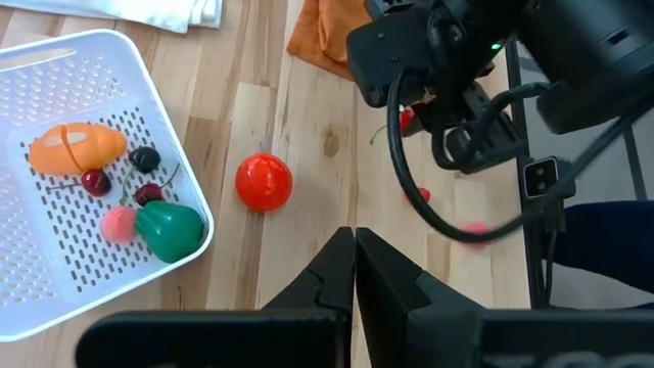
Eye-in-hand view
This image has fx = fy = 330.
What width must the gripper clear to close on the red ball located at (264, 178)?
Around 5.2 centimeters
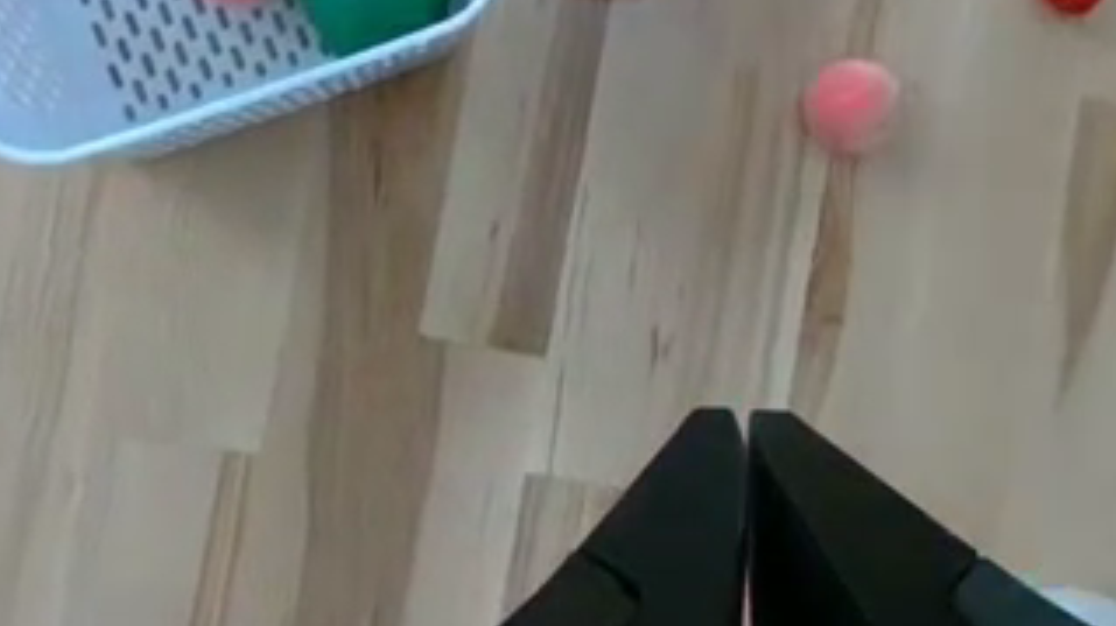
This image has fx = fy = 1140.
What width must the gripper clear to close on the small pink ball located at (855, 89)?
Around 3.0 centimeters
